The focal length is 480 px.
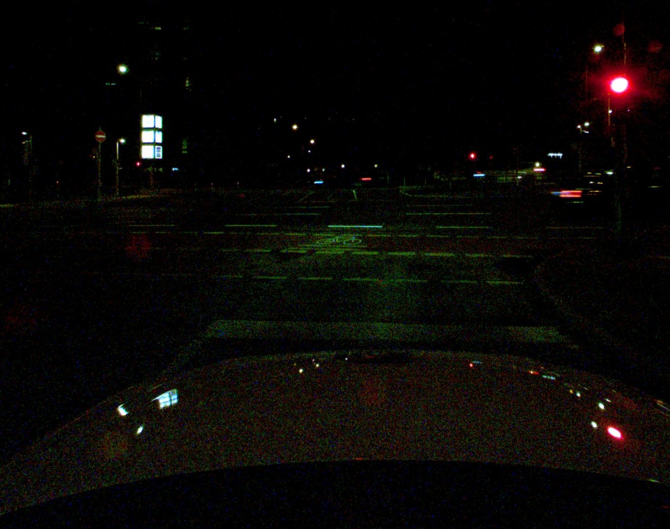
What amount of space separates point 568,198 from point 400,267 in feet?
28.6

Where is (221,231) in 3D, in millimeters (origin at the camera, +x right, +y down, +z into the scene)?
(-2878, -843, 12612)

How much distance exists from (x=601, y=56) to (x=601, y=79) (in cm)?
231

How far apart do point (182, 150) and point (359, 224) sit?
5059cm

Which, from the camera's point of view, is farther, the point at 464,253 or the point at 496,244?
the point at 496,244

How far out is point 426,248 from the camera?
9690 mm

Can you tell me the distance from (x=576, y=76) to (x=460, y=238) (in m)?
45.1

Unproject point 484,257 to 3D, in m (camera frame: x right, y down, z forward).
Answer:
(2.68, -0.11, 8.72)

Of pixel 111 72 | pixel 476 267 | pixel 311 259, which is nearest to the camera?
pixel 476 267

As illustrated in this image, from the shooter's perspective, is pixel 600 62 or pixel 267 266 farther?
pixel 600 62

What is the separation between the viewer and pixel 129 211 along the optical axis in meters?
21.4

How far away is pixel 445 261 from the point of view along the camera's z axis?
835cm

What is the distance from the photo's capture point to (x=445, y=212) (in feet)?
55.2

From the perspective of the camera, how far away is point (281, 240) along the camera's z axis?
36.1 ft

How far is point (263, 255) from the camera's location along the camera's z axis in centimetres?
912

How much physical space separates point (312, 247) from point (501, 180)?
25.0 m

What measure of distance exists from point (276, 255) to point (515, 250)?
4646 millimetres

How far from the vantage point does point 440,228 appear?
41.8 ft

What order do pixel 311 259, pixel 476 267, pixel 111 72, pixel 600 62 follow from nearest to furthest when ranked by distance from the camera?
pixel 476 267, pixel 311 259, pixel 600 62, pixel 111 72

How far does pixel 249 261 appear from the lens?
8498 mm

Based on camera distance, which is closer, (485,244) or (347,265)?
(347,265)

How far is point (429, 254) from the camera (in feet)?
29.5

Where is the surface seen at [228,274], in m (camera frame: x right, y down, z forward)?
(-1.56, 0.13, 7.41)
